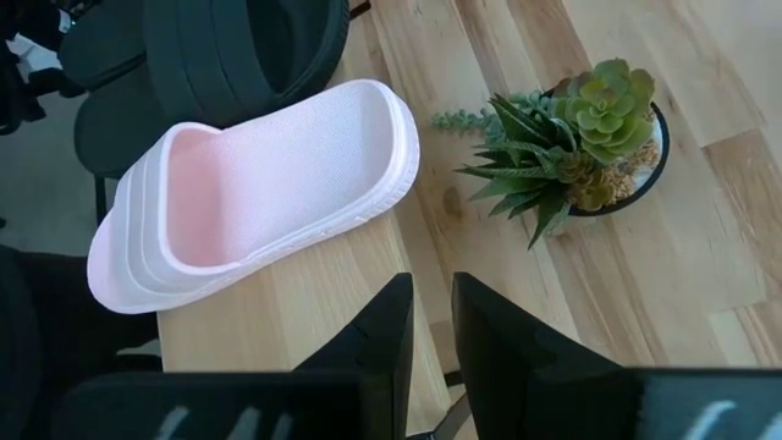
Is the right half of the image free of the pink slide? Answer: Yes.
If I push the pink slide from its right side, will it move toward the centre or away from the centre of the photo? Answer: Away from the centre.
